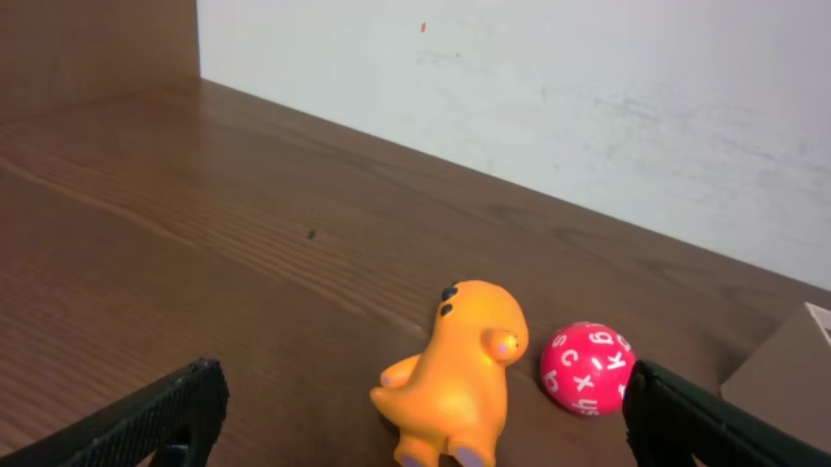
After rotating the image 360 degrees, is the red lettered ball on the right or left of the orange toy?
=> right
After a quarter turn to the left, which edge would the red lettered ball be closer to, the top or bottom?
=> top
